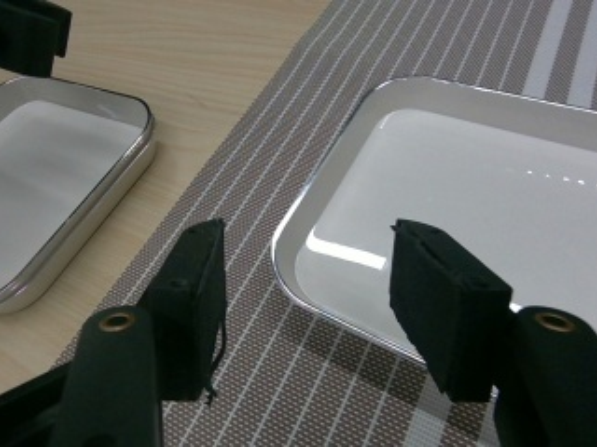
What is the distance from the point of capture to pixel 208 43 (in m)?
0.313

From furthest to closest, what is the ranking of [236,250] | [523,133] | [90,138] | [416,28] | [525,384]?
[416,28] > [90,138] > [523,133] > [236,250] > [525,384]

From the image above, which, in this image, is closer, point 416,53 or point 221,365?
point 221,365

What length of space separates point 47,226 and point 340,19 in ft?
0.817

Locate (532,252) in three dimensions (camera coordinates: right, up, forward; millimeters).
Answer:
(104, -13, 187)

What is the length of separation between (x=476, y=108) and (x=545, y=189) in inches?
2.31

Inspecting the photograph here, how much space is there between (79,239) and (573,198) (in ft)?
0.816

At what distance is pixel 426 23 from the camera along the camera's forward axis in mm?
290

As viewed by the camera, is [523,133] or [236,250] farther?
[523,133]

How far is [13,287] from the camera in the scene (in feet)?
0.593

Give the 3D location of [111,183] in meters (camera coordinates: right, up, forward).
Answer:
(-0.102, 0.022, 0.215)

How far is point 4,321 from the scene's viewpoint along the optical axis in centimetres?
19.8

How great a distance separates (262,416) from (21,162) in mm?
227

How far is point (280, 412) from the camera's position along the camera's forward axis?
161 millimetres

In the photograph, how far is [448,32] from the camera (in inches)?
11.08

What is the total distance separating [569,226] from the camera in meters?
0.192

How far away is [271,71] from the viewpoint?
0.927ft

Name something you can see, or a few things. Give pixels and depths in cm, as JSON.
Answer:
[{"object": "tray", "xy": [495, 215], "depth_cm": 20.0}]
